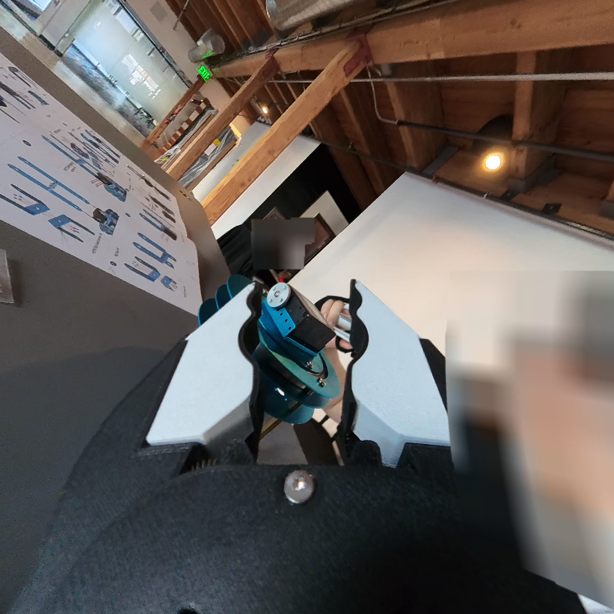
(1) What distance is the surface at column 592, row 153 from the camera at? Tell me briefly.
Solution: Somewhere near 1.55 m.
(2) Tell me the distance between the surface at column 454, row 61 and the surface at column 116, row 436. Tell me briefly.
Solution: Just about 3.45 m.
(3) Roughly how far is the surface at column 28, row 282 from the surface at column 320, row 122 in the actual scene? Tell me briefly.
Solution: Roughly 5.64 m.
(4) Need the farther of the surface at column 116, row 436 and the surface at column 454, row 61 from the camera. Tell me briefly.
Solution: The surface at column 454, row 61, by depth.
